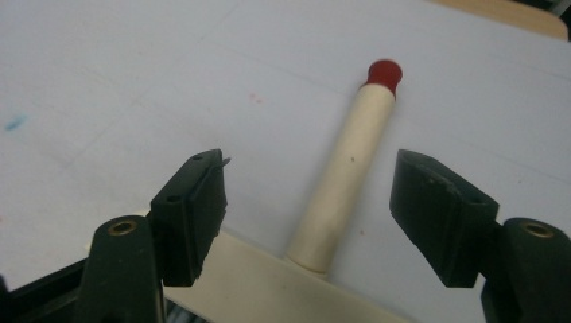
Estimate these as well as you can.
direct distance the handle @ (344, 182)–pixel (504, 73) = 0.174 m
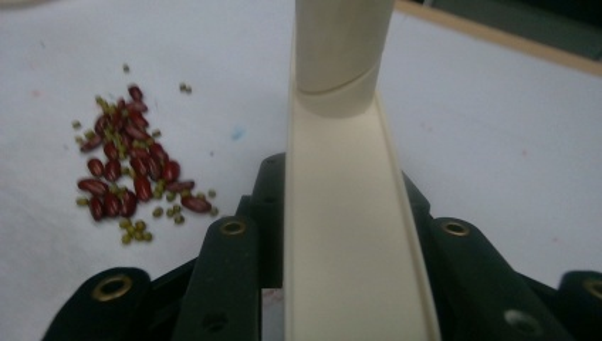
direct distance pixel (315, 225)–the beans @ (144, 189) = 0.126 m
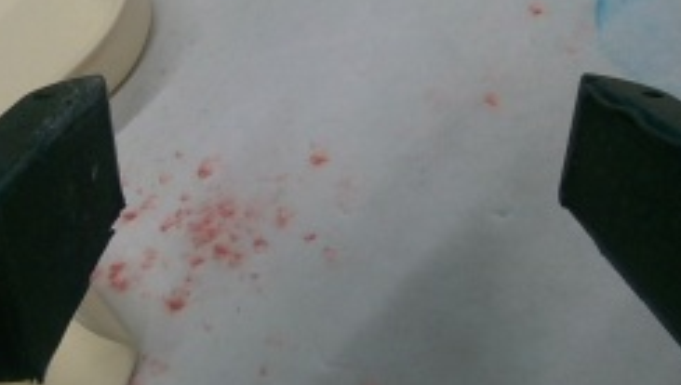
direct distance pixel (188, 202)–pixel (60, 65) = 0.078 m
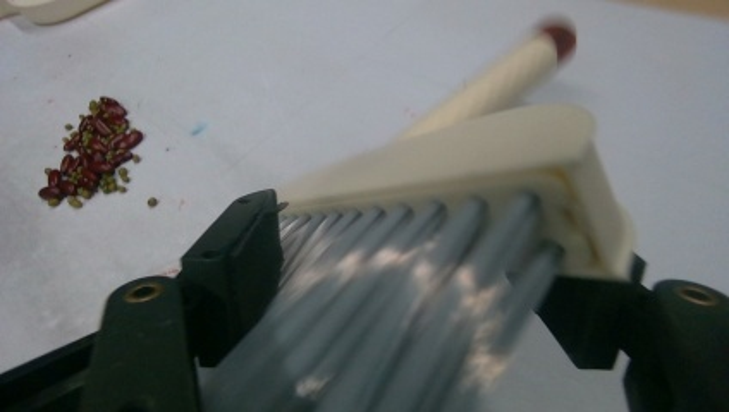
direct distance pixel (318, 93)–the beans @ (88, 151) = 0.154 m
